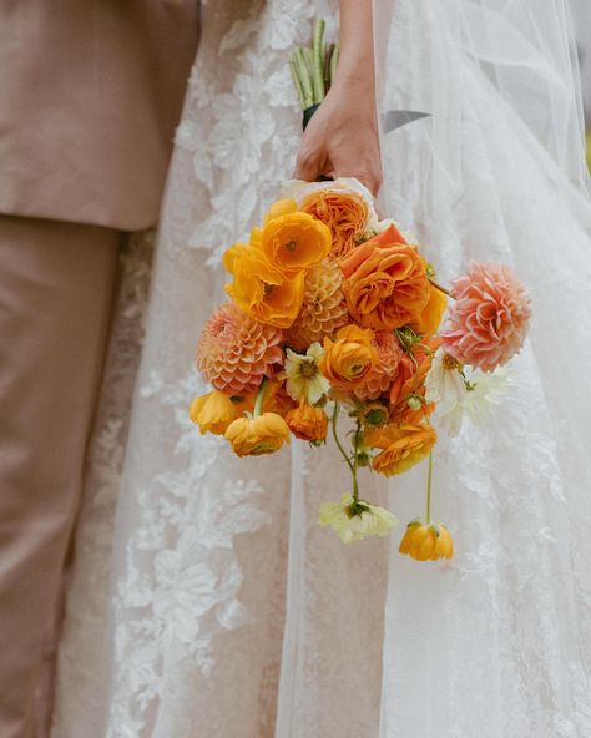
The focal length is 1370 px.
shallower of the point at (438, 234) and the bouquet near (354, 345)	bouquet near (354, 345)
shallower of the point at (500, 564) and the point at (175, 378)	point at (500, 564)
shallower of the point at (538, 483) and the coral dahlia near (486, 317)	coral dahlia near (486, 317)
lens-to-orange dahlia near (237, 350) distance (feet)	4
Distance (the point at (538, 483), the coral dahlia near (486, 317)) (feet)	1
